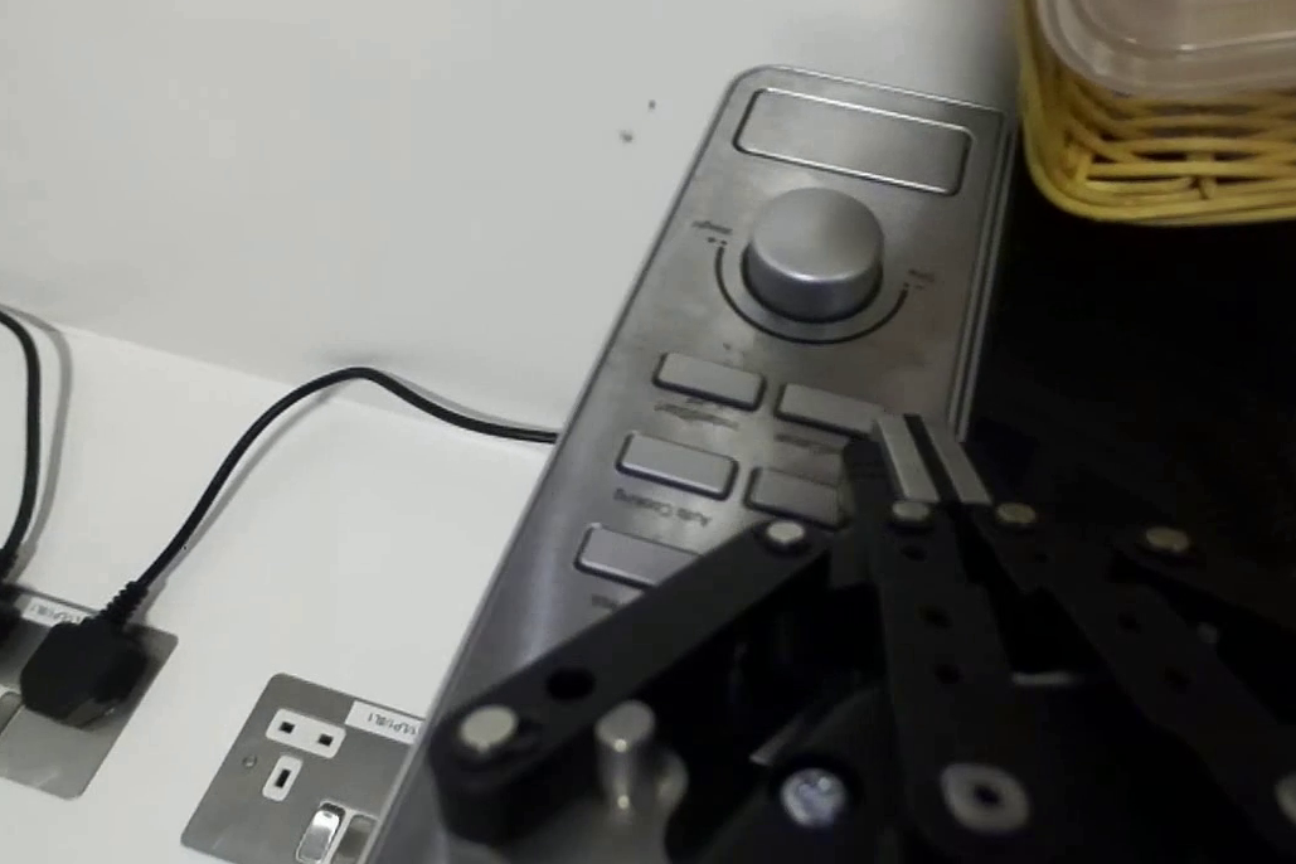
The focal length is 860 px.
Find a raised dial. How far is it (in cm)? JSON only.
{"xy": [814, 246], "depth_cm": 19.5}
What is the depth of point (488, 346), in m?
0.450
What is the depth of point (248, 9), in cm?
31.3
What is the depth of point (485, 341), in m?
0.446
